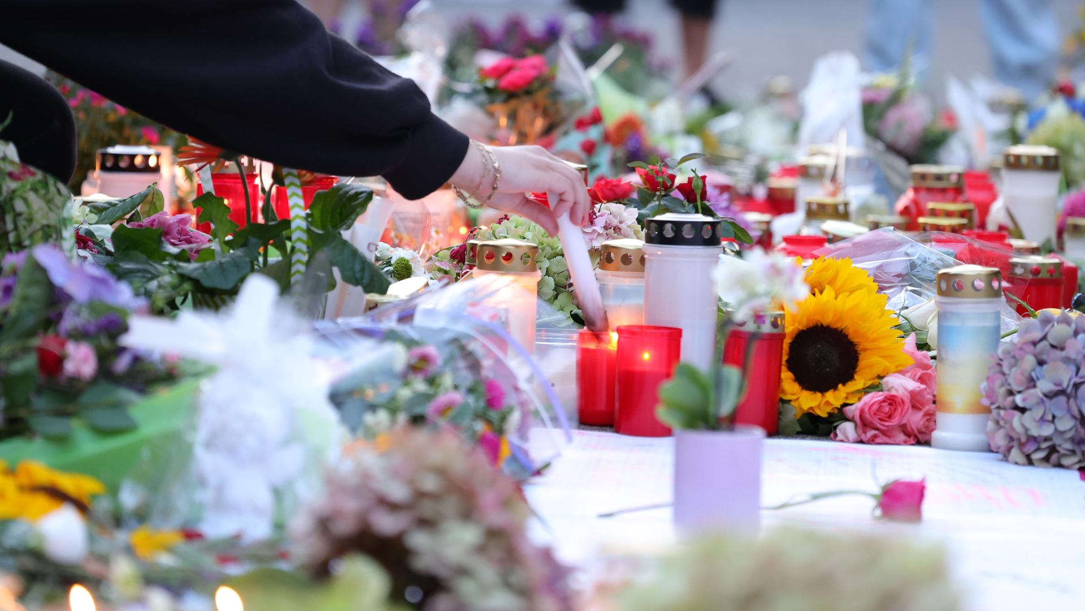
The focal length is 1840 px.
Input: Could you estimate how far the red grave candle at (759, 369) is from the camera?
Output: about 186.6 cm
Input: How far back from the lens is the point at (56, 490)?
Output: about 137.0 cm
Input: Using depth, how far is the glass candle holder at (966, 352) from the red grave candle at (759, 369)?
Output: about 20.6 cm
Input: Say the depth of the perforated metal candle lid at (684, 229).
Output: about 183.6 cm
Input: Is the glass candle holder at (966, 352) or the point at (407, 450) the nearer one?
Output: the point at (407, 450)
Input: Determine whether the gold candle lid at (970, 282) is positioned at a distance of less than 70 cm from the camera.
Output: no
